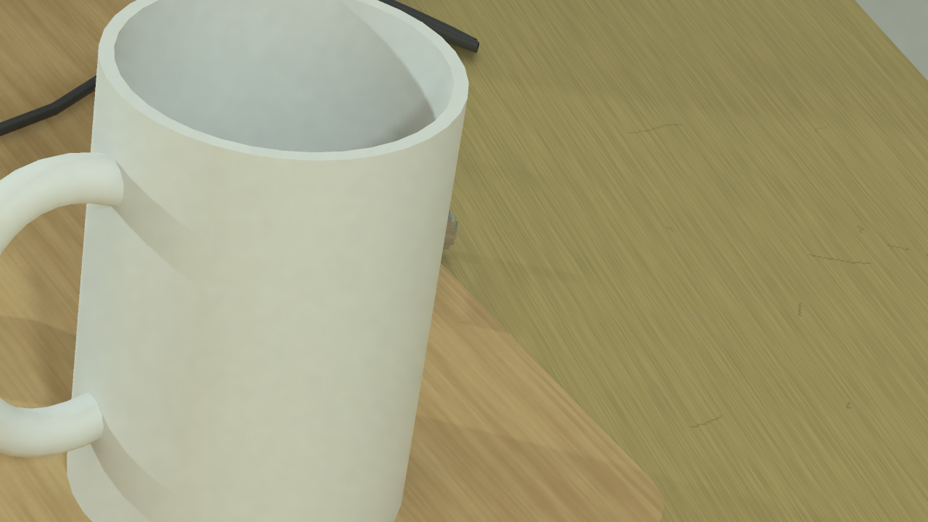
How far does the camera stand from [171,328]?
525mm

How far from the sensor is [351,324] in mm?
527

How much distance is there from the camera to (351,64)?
1.856 feet

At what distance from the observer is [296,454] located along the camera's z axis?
1.771 feet

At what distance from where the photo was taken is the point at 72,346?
616mm

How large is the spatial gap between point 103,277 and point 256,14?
0.221 ft

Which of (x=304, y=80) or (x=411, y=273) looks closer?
(x=411, y=273)

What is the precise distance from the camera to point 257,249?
0.511 meters

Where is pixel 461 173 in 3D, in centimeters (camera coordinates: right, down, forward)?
(-0.1, -2.3, 70.6)

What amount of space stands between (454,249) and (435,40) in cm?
13.4

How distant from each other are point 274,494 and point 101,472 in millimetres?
38

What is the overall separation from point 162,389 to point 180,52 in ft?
0.240

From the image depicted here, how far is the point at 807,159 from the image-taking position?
2.425ft

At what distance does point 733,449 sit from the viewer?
0.619 m

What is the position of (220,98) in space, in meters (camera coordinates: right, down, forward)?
(-0.052, -0.035, 0.571)

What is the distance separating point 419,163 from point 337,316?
35 millimetres

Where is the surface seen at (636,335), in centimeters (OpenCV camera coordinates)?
(4.2, 1.8, 65.4)

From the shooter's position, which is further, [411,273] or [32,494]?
[32,494]

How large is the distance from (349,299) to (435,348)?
0.378 feet

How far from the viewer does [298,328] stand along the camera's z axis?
0.522m
